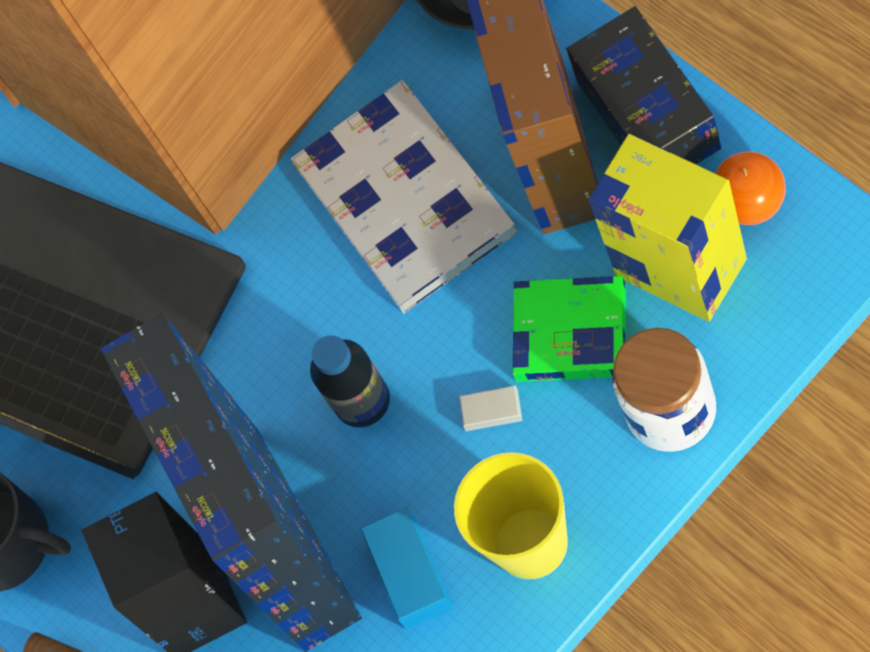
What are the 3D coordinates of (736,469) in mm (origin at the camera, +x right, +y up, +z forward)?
(332, -159, 2917)

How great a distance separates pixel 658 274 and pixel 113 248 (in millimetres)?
500

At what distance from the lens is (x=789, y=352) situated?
7.269ft

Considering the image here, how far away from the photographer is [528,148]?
7.011ft

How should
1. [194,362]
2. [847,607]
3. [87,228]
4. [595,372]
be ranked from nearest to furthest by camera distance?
[194,362]
[595,372]
[87,228]
[847,607]

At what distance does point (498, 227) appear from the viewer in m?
2.287

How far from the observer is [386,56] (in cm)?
238.8

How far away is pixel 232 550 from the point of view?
76.57 inches

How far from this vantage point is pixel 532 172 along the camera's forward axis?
2.179 m

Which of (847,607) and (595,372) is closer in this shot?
(595,372)

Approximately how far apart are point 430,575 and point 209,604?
0.598 feet

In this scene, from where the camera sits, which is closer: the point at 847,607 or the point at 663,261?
the point at 663,261

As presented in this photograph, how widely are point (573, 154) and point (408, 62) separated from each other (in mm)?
274

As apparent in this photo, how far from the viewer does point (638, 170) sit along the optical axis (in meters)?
2.114

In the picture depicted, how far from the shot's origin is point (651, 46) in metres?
2.264

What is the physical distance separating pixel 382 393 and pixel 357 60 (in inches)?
13.08

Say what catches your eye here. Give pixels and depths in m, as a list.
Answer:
- box (567, 328): 2.238 m

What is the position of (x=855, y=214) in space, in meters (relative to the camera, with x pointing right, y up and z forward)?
(0.357, 0.095, 2.247)
